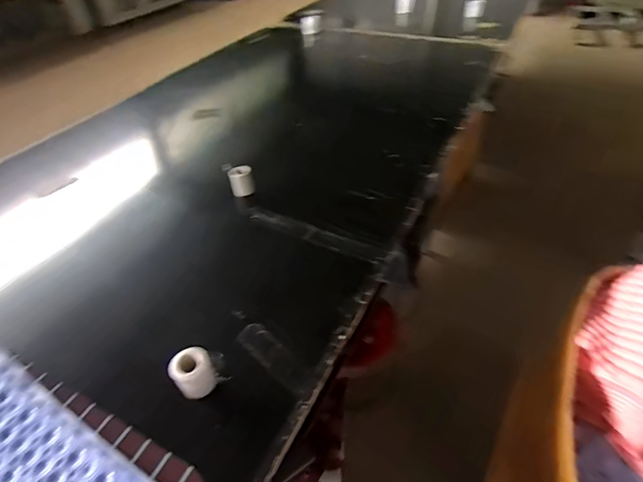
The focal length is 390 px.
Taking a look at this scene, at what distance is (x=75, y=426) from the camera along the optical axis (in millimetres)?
553

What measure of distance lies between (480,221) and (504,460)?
1.80 m

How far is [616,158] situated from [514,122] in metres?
0.62

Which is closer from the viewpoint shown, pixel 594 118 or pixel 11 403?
pixel 11 403

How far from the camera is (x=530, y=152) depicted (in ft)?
7.90

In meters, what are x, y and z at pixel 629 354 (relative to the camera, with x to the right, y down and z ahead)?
(0.648, 0.238, 0.810)

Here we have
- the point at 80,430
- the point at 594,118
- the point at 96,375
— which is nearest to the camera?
the point at 80,430

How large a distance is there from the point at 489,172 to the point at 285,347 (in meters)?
2.02

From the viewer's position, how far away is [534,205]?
8.104ft

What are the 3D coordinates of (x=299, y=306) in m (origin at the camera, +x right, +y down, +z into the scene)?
(-0.058, 0.170, 1.001)

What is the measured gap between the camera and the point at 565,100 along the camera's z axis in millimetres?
2254

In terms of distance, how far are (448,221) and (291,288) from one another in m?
1.83

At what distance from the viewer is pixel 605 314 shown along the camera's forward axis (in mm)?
923

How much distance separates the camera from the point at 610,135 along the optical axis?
7.511 ft

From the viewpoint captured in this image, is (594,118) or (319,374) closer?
(319,374)

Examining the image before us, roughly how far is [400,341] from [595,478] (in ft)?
3.75

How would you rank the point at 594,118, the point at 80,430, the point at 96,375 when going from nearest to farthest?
the point at 80,430 → the point at 96,375 → the point at 594,118

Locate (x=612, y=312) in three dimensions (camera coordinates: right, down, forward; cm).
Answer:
(70.0, 17.2, 92.5)

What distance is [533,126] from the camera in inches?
91.80

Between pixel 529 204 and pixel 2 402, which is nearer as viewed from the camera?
pixel 2 402

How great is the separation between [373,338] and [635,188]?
1978mm

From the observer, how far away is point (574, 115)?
2268 mm

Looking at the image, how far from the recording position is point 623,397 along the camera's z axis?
2.538ft
